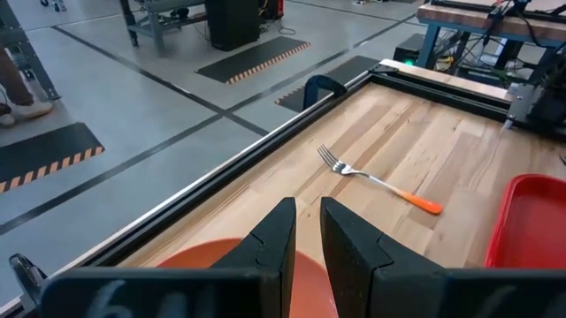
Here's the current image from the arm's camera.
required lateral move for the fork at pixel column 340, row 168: right
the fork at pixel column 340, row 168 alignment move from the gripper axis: right: 0.08 m and down: 0.12 m
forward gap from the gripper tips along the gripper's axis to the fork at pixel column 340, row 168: 0.35 m
